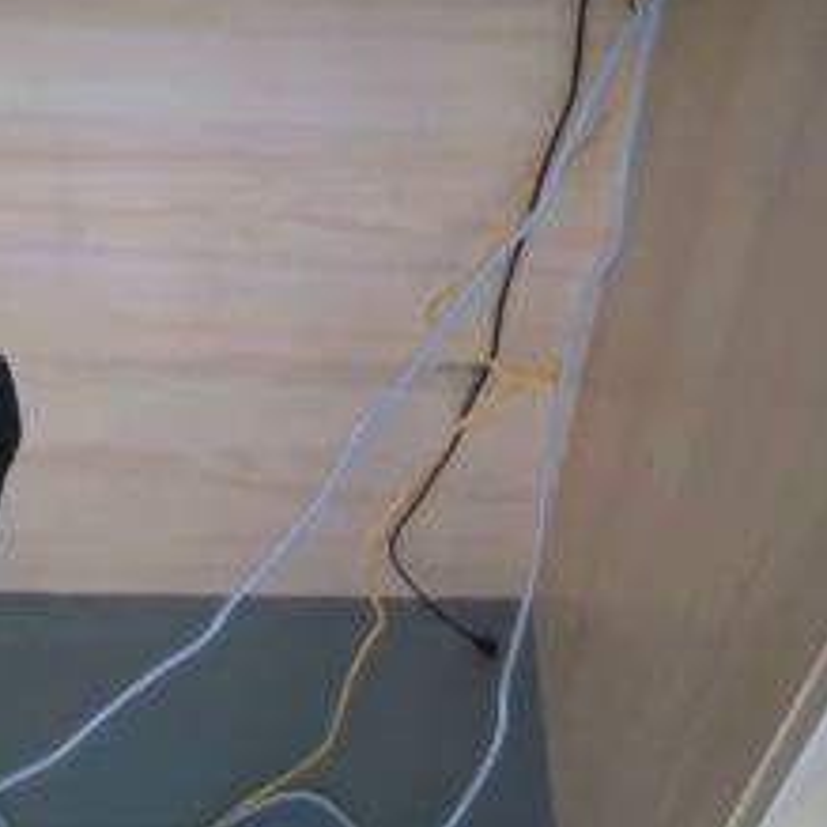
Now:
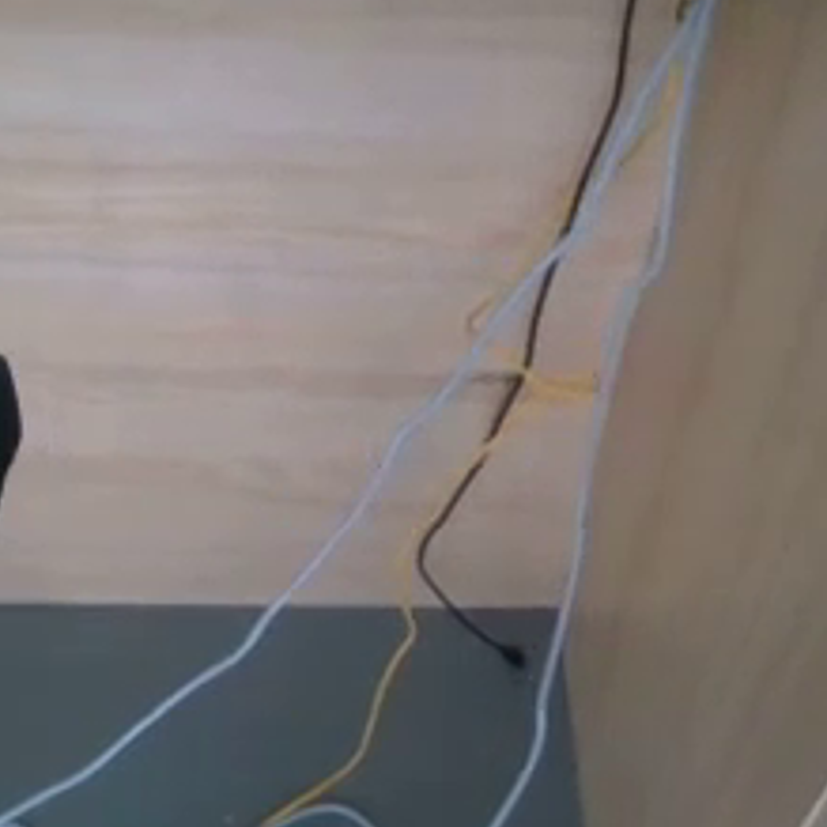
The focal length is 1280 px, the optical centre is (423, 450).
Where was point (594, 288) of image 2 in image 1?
[559, 277]
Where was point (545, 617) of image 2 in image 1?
[511, 606]
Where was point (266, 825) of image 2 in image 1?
[236, 810]
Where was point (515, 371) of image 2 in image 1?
[481, 361]
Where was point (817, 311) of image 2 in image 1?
[758, 293]
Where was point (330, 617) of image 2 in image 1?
[299, 605]
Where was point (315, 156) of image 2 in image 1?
[279, 144]
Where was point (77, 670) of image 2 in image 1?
[51, 657]
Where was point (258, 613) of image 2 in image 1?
[224, 600]
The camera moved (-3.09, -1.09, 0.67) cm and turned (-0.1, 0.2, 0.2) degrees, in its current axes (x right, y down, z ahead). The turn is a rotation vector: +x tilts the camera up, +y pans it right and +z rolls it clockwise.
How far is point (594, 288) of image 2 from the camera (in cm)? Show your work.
In image 1: (559, 277)
Lens distortion: small
Corrected for the turn = (559, 277) rotated by (0.1, -0.2, -0.2) degrees = (554, 274)
Parallax in x = 554 - 594 = -40 px
Pixels from centre = 554 - 423 = 131 px
Depth = (focal length · move right - pixels from centre · move ahead) / parallax = (1280 · (-3.09) - 131 · 0.67) / (-40) = (-3955.2 - 87.77) / (-40) = -4042.97 / (-40) = 101.1 cm
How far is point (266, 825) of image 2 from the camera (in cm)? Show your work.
In image 1: (236, 810)
Lens distortion: small
Corrected for the turn = (236, 810) rotated by (0.1, -0.2, -0.2) degrees = (233, 808)
Parallax in x = 233 - 266 = -33 px
Pixels from centre = 233 - 423 = -190 px
Depth = (focal length · move right - pixels from centre · move ahead) / parallax = (1280 · (-3.09) - (-190) · 0.67) / (-33) = (-3955.2 - (-127.3)) / (-33) = -3827.9 / (-33) = 116.0 cm
